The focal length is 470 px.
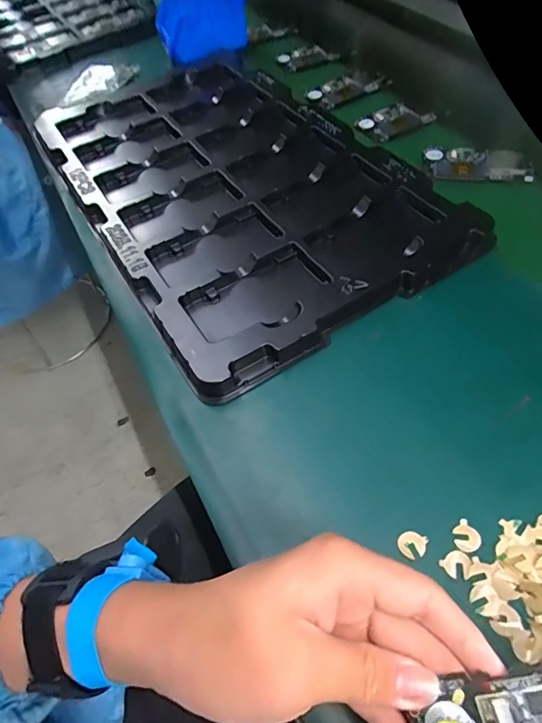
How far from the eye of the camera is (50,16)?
0.88m

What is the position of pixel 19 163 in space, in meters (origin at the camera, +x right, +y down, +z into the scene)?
(-0.544, -0.428, 1.013)

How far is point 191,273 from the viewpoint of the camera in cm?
48.5

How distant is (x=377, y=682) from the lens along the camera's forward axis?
199mm

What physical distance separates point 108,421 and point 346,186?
93.0 centimetres

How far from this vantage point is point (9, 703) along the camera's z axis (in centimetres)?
25.1

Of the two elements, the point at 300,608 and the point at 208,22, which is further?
the point at 208,22

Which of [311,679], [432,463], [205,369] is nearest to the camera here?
[311,679]

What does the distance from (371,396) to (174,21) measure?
2.430 feet

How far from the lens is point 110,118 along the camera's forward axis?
0.69 metres

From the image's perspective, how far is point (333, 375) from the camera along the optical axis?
1.311 ft

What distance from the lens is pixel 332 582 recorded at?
7.90 inches

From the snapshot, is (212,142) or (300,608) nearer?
(300,608)

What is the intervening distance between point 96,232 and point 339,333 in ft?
1.05

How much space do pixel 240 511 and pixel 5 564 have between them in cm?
15.1

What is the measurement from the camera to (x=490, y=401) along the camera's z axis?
0.38 meters

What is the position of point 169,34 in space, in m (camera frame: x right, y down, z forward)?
(-0.169, -0.542, 0.778)

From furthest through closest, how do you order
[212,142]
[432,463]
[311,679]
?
[212,142], [432,463], [311,679]

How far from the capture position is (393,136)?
616 millimetres

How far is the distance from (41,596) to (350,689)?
159 millimetres

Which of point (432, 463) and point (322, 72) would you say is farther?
point (322, 72)

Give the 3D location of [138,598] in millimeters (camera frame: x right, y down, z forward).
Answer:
(-63, 113, 223)

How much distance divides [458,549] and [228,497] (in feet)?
0.54
